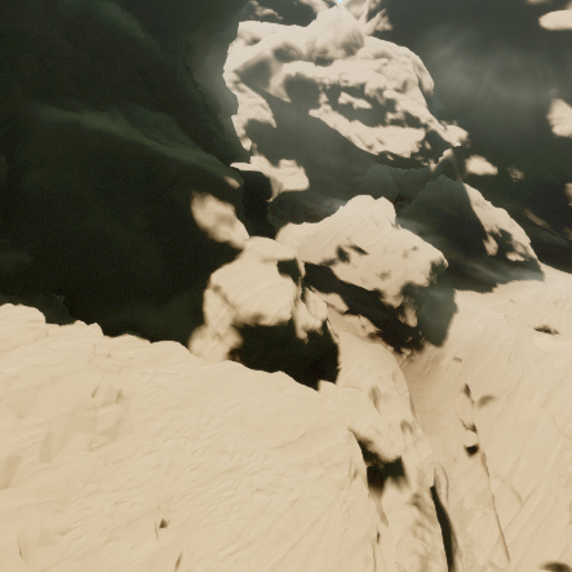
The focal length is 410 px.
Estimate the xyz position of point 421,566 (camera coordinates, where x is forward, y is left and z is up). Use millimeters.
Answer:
(23398, -7690, -15594)

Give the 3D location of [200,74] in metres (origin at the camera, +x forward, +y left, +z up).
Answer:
(41.72, 8.44, 21.50)

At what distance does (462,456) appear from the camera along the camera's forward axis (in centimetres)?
3318

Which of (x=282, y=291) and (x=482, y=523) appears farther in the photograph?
(x=482, y=523)

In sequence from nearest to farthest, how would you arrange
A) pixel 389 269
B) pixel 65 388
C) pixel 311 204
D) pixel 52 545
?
pixel 52 545
pixel 65 388
pixel 389 269
pixel 311 204

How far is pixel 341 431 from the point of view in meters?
22.6

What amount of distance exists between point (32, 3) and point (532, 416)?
149ft

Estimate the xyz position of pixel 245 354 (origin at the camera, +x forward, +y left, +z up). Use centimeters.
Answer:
(2704, 239, -426)

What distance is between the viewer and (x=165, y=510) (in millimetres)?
15613

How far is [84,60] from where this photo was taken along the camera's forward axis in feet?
101

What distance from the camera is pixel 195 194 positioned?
3043 cm

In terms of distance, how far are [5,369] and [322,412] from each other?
47.0ft

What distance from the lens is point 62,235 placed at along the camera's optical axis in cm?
2558

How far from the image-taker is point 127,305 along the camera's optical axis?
90.1ft

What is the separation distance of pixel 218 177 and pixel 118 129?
24.0 feet

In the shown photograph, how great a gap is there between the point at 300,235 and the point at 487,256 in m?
27.3

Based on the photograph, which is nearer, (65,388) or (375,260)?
(65,388)

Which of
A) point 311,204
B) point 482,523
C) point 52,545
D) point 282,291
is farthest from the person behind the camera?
point 311,204

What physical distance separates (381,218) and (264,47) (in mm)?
39569

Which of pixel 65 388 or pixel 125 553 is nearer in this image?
pixel 125 553

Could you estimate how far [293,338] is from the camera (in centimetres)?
2726

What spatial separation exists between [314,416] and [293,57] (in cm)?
6551

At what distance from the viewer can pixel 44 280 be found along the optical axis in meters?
25.2
